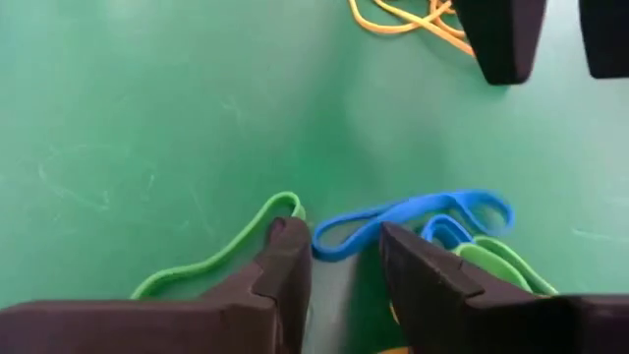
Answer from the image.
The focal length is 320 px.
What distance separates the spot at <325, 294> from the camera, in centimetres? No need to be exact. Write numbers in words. Eleven centimetres
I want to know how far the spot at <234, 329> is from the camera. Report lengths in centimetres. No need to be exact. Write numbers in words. Four centimetres
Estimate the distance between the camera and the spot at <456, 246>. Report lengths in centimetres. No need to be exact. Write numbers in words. Eleven centimetres
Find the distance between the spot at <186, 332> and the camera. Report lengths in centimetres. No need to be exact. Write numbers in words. Four centimetres
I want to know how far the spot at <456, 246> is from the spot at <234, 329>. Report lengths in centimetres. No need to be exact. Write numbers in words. Ten centimetres
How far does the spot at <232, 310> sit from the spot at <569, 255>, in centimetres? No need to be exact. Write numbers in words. Fourteen centimetres
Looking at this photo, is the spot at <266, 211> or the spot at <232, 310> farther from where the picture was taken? The spot at <266, 211>
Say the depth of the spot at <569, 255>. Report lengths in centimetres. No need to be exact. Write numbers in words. Twelve centimetres
